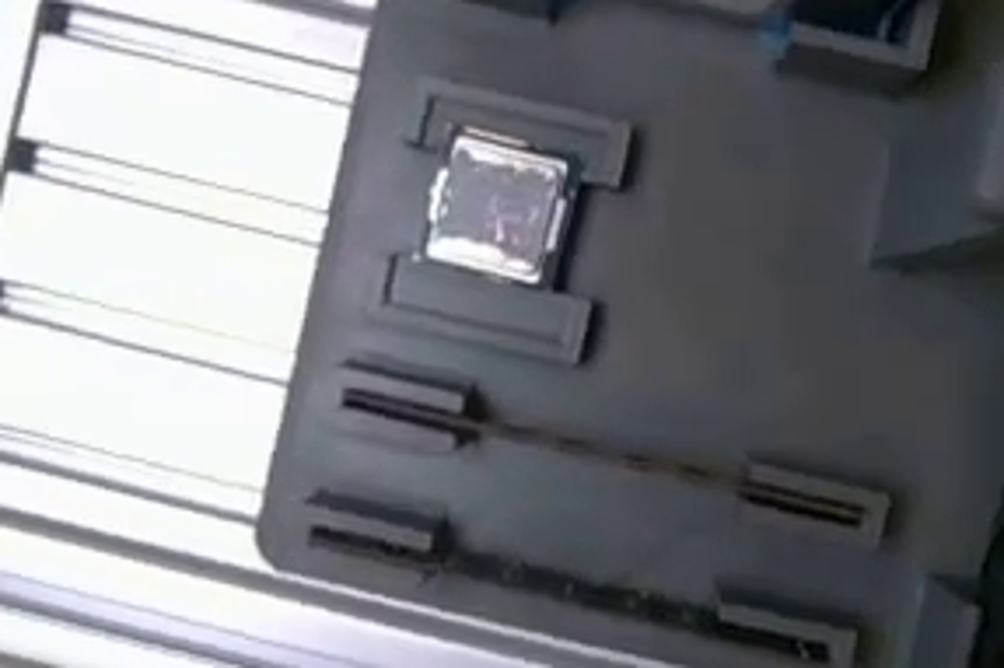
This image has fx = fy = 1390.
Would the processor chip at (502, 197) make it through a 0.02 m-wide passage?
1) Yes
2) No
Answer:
2
